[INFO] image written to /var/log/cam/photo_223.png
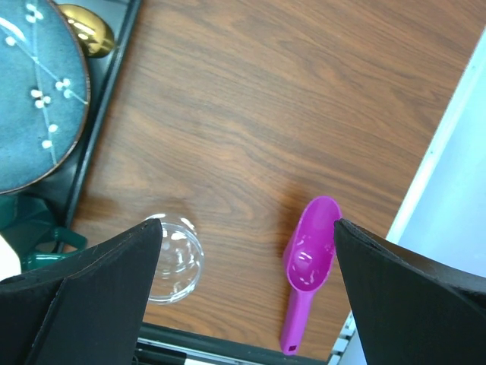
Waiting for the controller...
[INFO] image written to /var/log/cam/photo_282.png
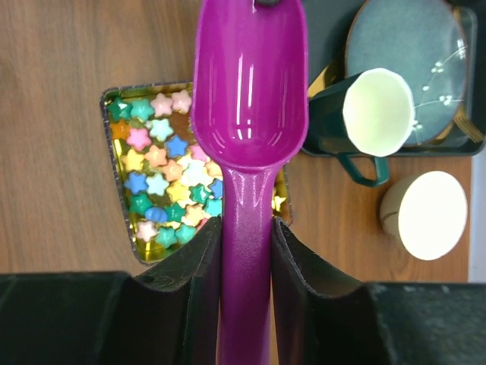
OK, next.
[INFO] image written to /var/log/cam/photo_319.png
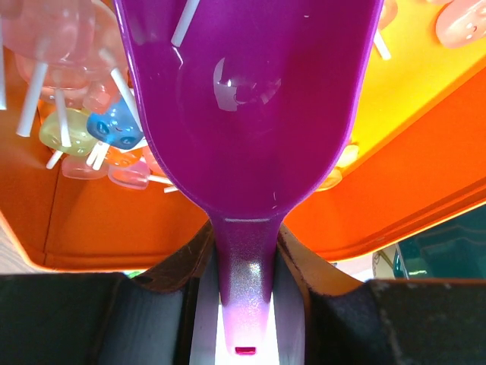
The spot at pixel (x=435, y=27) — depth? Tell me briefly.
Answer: The depth is 0.115 m.
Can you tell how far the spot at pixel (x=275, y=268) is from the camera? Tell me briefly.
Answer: Roughly 0.113 m from the viewpoint.
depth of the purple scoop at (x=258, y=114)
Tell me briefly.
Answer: About 0.095 m from the camera.
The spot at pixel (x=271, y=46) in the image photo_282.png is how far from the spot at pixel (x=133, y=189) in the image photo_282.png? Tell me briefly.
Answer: Best guess: 0.213 m.
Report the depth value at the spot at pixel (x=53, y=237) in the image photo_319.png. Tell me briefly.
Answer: Around 0.134 m.
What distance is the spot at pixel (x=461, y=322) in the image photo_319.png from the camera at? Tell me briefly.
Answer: The depth is 0.030 m.
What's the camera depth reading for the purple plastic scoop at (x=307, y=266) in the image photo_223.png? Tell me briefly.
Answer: Approximately 0.379 m.
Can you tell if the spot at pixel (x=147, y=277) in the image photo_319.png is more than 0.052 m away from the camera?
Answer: Yes
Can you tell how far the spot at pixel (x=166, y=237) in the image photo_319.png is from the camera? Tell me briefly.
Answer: The camera is 0.155 m from the spot at pixel (x=166, y=237) in the image photo_319.png.
